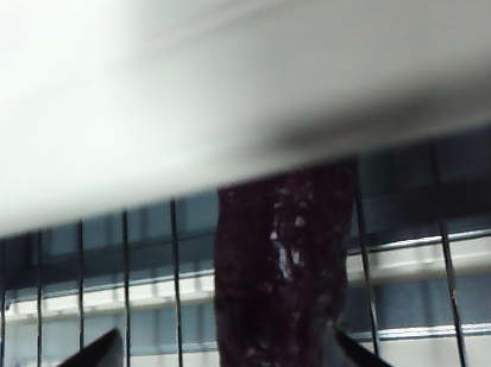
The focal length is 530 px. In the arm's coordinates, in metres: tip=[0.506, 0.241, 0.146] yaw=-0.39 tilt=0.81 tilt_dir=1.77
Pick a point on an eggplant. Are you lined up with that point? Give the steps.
Eggplant: at (277, 314)
Spot straight below the gripper: (241, 344)
Error right in the image ~ 0.010 m
Error up in the image ~ 0.007 m
Image right, in the arm's axes = (cos(yaw), sin(yaw)) = (cos(-0.39), sin(-0.39)) = (0.925, -0.380)
Image up, in the arm's axes = (-sin(yaw), cos(yaw)) = (0.380, 0.925)
Move = error right * image right + error up * image up = 0.010 * (0.925, -0.380) + 0.007 * (0.380, 0.925) = (0.012, 0.003) m
Target = tip + move = (0.506, 0.241) + (0.012, 0.003) = (0.518, 0.244) m
Distance to move = sqrt(0.012**2 + 0.003**2) = 0.012 m
Lined up (within 0.02 m)? 0.012 < 0.02, so yes
